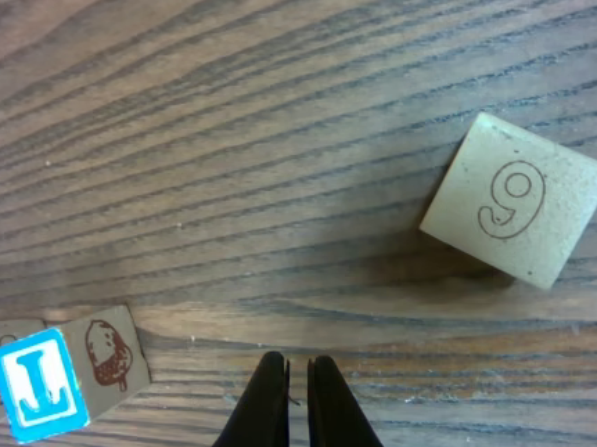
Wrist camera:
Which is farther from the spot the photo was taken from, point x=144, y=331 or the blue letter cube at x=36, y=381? point x=144, y=331
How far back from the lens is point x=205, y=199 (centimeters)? 15.2
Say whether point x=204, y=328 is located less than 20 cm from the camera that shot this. yes
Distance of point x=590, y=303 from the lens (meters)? 0.119
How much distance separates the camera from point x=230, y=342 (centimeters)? 15.1
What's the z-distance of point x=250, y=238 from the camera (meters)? 0.147
